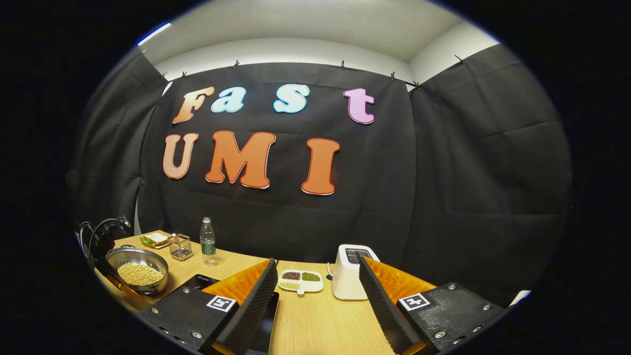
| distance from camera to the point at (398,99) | 871 mm. |
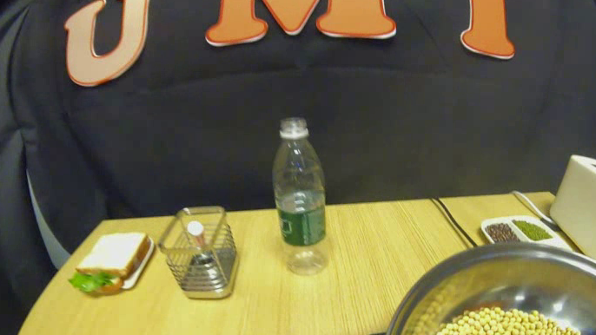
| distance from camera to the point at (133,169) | 537 mm. |
